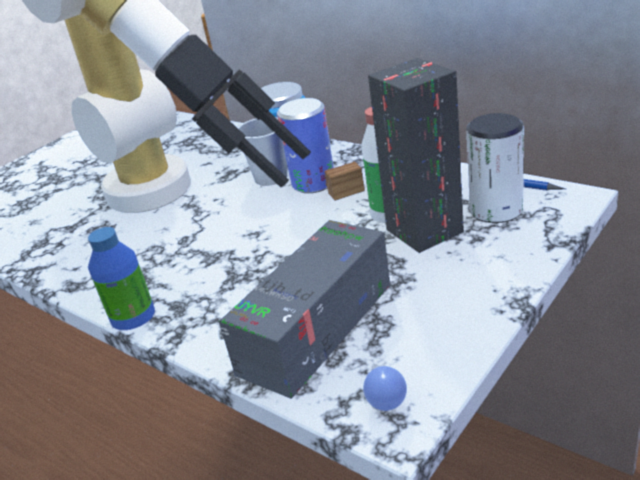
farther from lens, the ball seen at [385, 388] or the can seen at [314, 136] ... the can
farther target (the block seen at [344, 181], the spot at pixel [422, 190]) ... the block seen at [344, 181]
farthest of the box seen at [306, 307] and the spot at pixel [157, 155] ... the spot at pixel [157, 155]
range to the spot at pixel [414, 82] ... 0.731 m
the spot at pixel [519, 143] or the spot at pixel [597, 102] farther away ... the spot at pixel [597, 102]
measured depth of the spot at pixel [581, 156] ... 1.182 m
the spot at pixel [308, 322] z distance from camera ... 0.656 m
